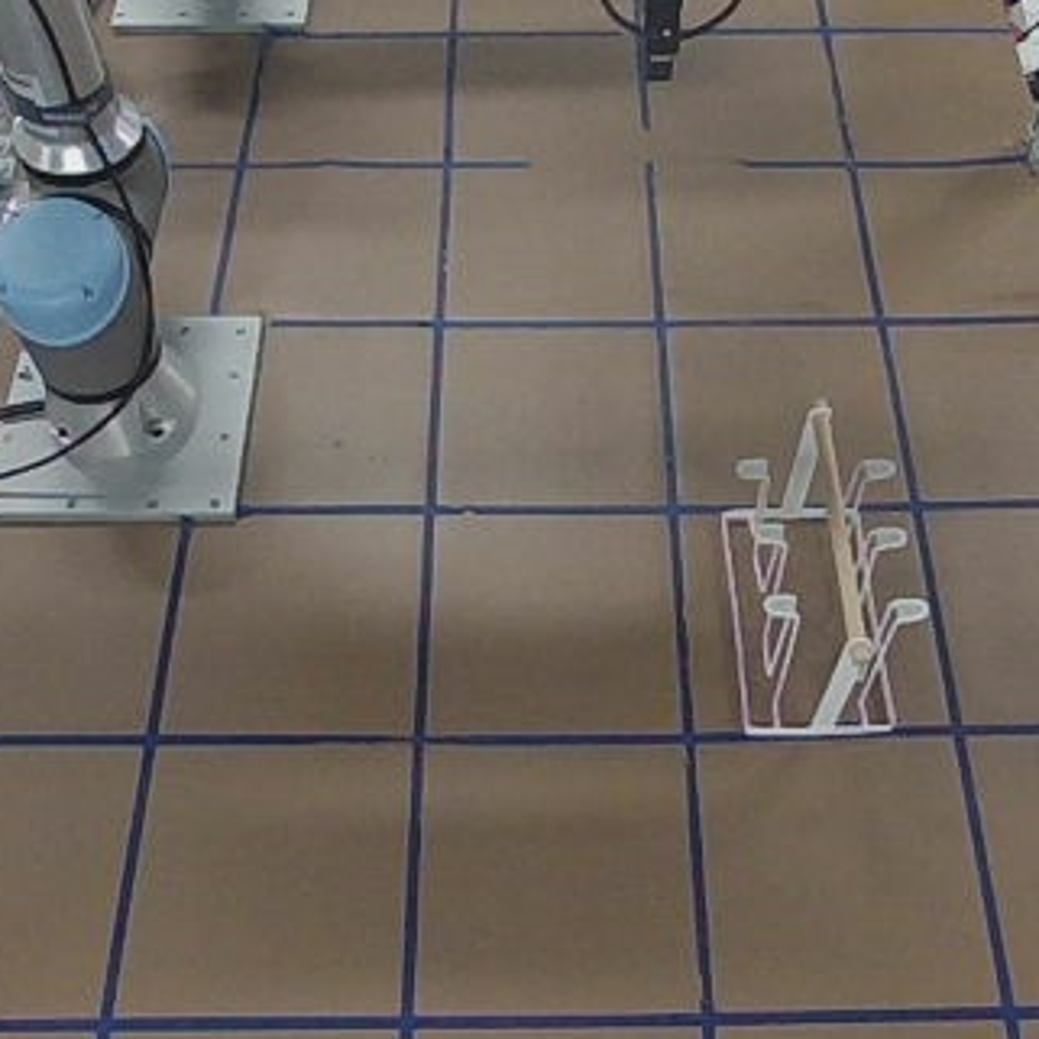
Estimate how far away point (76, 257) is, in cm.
102.9
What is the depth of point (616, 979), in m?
0.962
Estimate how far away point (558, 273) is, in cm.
134.1
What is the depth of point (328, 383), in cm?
126.2
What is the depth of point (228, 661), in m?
1.102
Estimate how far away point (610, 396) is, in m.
1.252
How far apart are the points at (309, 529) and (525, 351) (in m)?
0.307
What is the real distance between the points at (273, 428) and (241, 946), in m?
0.523
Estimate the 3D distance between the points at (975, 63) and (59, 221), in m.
1.130
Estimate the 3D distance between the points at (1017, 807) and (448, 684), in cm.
51.2
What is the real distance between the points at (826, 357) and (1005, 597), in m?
0.320
